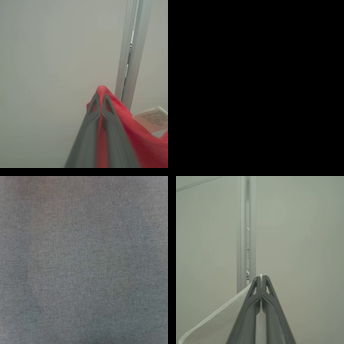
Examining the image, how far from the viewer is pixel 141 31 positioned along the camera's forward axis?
13.58 inches

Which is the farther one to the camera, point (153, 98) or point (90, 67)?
point (153, 98)

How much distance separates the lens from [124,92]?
1.370 ft

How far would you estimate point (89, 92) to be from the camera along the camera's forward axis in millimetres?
401

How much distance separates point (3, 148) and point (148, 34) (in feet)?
2.13

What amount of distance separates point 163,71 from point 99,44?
0.27m

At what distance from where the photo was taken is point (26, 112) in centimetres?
40.5

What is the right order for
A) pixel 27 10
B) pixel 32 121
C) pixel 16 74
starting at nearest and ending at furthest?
pixel 27 10, pixel 16 74, pixel 32 121

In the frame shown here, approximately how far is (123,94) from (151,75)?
0.424 ft

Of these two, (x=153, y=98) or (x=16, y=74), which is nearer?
(x=16, y=74)

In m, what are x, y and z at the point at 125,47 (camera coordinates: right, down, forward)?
(0.136, -0.120, 0.361)

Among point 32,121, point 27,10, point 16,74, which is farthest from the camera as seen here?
point 32,121

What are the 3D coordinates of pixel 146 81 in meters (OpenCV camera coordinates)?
(0.241, -0.010, 0.408)

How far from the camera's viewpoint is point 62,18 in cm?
32.2

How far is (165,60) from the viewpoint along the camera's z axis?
38.2cm

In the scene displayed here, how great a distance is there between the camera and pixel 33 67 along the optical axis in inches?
14.14

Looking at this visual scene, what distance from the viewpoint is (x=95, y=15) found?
0.32 meters

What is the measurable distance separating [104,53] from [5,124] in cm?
40.6

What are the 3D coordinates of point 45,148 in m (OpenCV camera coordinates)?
(-0.152, 0.252, 0.463)

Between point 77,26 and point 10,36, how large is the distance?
0.17 m

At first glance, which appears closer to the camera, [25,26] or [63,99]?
[25,26]

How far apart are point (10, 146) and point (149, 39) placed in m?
0.62

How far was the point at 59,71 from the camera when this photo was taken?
0.37m
